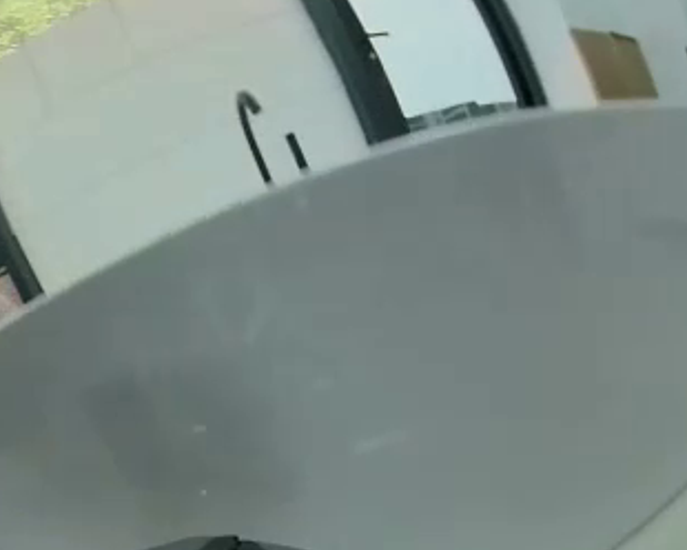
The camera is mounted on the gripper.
Pixel 466,182 lies at roughly 226mm from the camera.
Pixel 371,289 lies at roughly 213mm from the camera.
Pixel 78,293 lies at roughly 161mm from the camera.
Pixel 191,258 lies at roughly 180mm from the camera.
Pixel 446,344 lies at roughly 232mm from the camera.
